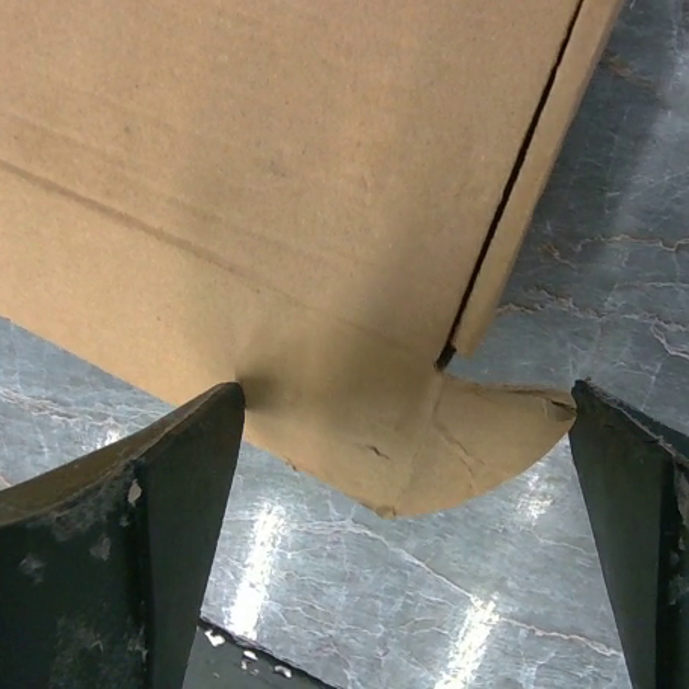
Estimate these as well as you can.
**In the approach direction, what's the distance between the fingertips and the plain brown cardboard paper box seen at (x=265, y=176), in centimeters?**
About 2.9 cm.

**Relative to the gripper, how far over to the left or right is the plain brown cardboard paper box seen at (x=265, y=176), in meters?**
Left: 0.030 m.

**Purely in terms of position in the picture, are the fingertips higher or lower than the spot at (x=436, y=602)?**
Higher.

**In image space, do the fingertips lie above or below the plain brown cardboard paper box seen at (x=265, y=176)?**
Below.

